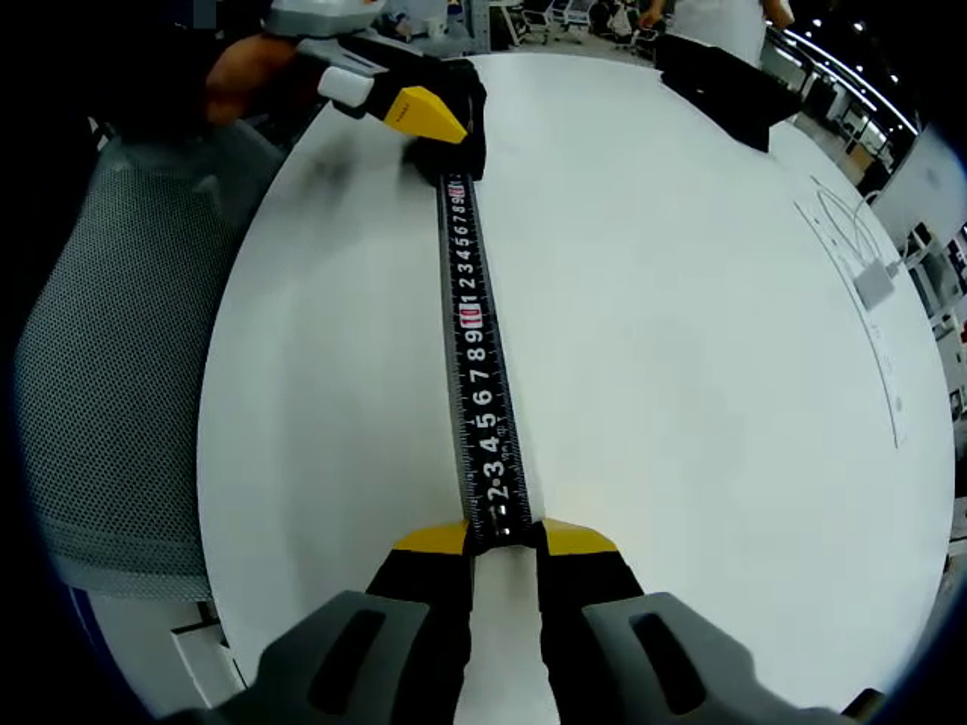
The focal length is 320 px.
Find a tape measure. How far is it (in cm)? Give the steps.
Pixel: (481, 408)
Opposite edges: (448, 366), (502, 357)
Apparent size = √((502 − 448)² + (366 − 357)²) = 55 px
True size ≈ 2.3 cm
Depth = focal length × true size / apparent size = 320 × 2.3 / 55 = 13.4 cm
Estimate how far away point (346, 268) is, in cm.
17.6
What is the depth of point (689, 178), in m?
0.207
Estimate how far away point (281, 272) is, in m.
0.180
